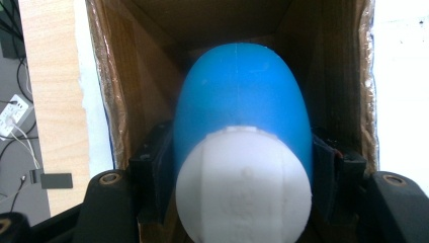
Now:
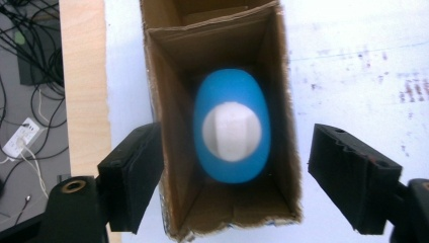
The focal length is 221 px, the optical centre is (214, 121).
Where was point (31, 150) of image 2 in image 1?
[22, 129]
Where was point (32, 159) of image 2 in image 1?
[24, 138]
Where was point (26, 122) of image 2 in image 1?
[14, 99]
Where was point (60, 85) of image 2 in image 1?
hidden
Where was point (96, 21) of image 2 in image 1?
out of view
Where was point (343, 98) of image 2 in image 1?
[391, 83]
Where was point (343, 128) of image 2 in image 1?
[387, 122]
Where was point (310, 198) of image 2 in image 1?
hidden
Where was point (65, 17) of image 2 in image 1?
out of view
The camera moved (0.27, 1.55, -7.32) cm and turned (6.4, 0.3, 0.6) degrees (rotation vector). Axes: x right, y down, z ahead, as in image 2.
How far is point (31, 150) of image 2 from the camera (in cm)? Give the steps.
Match in image 1: (22, 129)
Lens distortion: small
Without the rotation = (22, 129) rotated by (-6.4, -0.3, -0.6) degrees = (18, 156)
Parallax in x = 18 - 31 = -13 px
Pixels from centre = 18 - 214 = -196 px
Depth = (focal length * move right - pixels from centre * move ahead) / parallax = (221 * 0.27 - (-196) * (-7.32)) / (-13) = (59.67 - 1434.72) / (-13) = -1375.05 / (-13) = 105.8 cm
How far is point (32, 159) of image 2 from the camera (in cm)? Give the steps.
Match in image 1: (24, 138)
Lens distortion: small
Without the rotation = (24, 138) rotated by (-6.4, -0.3, -0.6) degrees = (19, 165)
Parallax in x = 19 - 32 = -13 px
Pixels from centre = 19 - 214 = -195 px
Depth = (focal length * move right - pixels from centre * move ahead) / parallax = (221 * 0.27 - (-195) * (-7.32)) / (-13) = (59.67 - 1427.4) / (-13) = -1367.73 / (-13) = 105.2 cm
